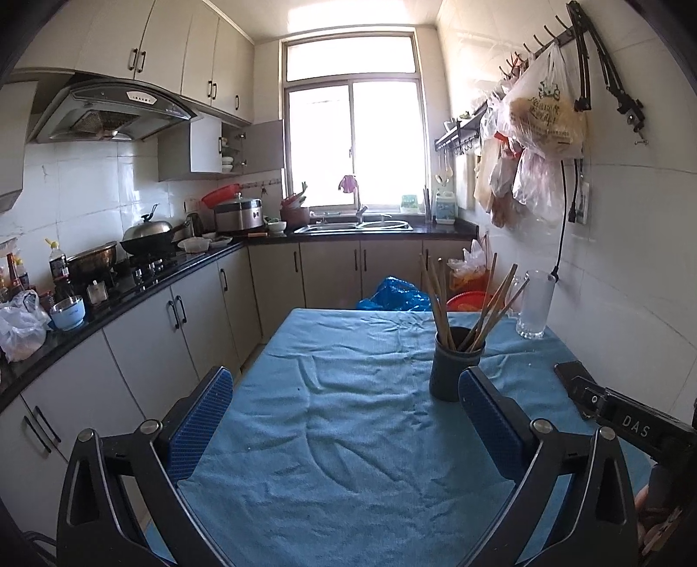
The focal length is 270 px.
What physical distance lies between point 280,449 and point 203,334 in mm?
1059

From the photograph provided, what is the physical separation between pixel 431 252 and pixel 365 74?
157.5cm

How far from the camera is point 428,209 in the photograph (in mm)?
1836

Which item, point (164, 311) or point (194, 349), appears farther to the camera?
point (194, 349)

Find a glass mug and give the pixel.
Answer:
[536,305]

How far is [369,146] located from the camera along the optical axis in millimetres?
1907

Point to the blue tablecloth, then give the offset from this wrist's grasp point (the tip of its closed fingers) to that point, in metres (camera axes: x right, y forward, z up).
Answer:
(349, 415), offset (0.004, 0.245, -0.154)

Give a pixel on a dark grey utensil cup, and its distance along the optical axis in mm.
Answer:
(453, 371), 364 mm

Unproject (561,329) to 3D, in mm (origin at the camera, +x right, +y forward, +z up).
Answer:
(680, 639, -124)

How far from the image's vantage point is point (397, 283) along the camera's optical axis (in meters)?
1.094

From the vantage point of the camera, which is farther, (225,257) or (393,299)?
(225,257)

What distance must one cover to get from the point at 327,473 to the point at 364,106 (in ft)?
7.515

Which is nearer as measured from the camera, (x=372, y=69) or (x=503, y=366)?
(x=503, y=366)

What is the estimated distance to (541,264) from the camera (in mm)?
769

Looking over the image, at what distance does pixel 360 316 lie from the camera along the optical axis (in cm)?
68.7

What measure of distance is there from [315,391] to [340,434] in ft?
0.336

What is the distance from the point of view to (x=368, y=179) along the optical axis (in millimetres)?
1998

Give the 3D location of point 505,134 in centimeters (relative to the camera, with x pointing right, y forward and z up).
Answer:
(46.8, 58.4, 45.6)

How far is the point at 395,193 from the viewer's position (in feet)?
6.583

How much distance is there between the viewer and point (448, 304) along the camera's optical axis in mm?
1033
